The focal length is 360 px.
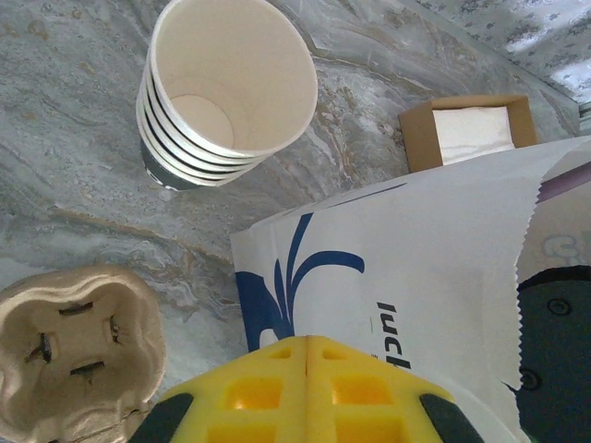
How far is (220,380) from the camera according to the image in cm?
6.8

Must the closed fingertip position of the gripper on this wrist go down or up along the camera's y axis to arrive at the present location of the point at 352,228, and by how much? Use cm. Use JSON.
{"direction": "up", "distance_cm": 3.2}

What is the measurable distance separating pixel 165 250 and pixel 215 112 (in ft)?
0.43

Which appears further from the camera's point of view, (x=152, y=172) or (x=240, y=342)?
(x=240, y=342)

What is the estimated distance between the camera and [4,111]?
280mm

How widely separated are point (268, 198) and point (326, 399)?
0.33 metres

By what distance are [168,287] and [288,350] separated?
0.27m

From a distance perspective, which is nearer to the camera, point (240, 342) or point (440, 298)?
point (440, 298)

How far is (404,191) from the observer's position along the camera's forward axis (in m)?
0.15

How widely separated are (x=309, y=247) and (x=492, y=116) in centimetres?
46.7

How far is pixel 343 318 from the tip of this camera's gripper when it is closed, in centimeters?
10.3

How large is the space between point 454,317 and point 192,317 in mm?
260

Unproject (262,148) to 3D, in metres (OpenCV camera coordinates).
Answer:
(-0.024, -0.048, 0.236)

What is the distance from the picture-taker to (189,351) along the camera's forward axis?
0.33m

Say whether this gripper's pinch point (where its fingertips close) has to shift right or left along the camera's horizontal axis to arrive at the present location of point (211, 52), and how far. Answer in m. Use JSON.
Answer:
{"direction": "left", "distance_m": 0.057}

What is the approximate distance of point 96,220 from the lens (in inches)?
11.93

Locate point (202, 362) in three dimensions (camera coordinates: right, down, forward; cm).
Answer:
(-9.0, 12.9, 33.3)

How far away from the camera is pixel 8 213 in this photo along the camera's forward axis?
0.903 ft

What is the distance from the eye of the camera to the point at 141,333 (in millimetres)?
256

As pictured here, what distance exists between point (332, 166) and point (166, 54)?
25.7cm

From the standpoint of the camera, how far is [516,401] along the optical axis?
10.1cm

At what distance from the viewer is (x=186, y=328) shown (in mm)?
329

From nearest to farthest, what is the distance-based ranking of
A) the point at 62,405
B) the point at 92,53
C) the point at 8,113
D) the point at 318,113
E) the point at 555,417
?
the point at 555,417
the point at 62,405
the point at 8,113
the point at 92,53
the point at 318,113

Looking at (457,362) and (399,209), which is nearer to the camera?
(457,362)

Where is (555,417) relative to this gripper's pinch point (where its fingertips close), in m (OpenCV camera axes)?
(0.066, 0.017, 0.002)

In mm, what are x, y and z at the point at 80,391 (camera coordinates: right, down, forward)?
(-153, 118, 249)

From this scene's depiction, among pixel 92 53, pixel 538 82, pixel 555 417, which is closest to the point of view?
pixel 555 417
